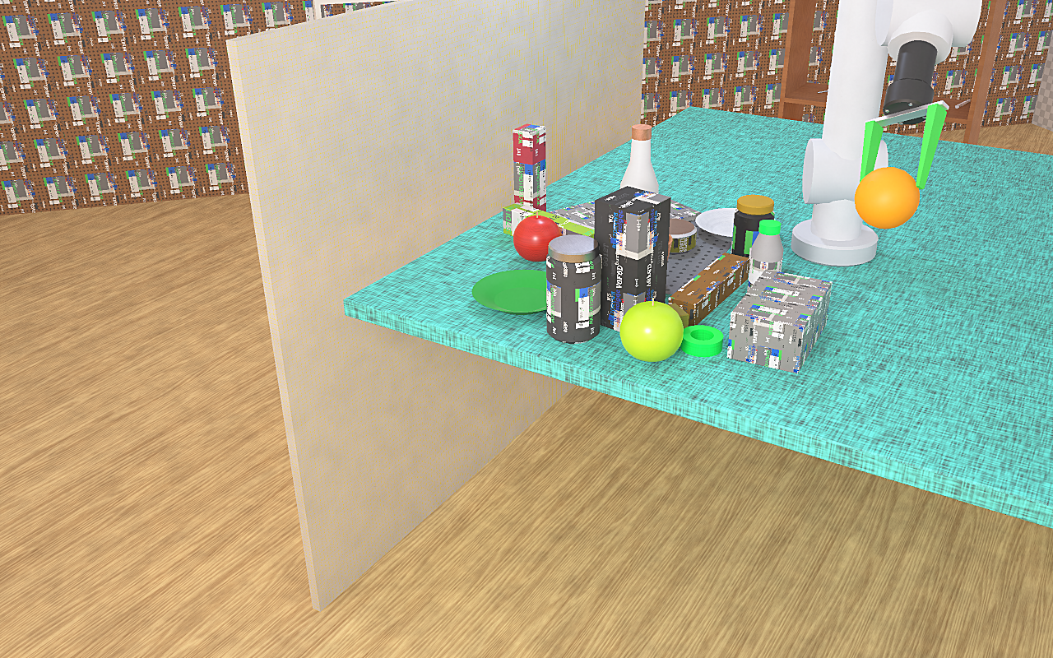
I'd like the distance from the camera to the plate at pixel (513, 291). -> 149 cm.
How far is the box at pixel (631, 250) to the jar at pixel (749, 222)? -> 32 cm.
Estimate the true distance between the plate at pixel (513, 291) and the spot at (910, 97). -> 62 cm.
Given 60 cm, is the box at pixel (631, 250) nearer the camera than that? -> No.
